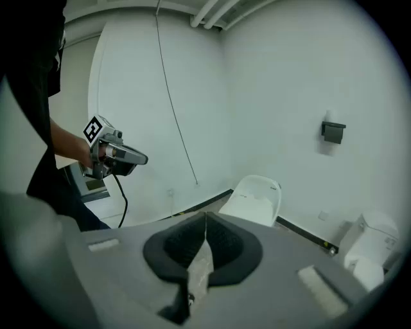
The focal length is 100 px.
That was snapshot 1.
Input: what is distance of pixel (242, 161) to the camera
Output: 126.8 cm.
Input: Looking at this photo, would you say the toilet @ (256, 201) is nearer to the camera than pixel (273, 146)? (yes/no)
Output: Yes.
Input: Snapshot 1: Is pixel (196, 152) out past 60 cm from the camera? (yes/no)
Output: Yes.
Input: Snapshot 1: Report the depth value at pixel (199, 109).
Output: 102.5 cm.
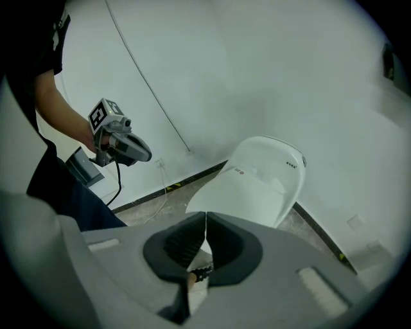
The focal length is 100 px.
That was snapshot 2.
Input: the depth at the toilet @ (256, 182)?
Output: 44.7 cm.
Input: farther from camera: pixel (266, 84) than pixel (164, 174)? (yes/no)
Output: No.
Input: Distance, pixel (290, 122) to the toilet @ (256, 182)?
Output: 49.9 cm.
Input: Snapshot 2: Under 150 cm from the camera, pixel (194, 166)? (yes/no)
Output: Yes.
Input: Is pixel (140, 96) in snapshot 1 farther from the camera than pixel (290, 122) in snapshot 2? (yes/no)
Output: Yes.
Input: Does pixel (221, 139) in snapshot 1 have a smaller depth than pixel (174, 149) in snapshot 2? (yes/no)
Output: No.
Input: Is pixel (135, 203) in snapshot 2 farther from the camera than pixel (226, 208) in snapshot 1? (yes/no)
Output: Yes.
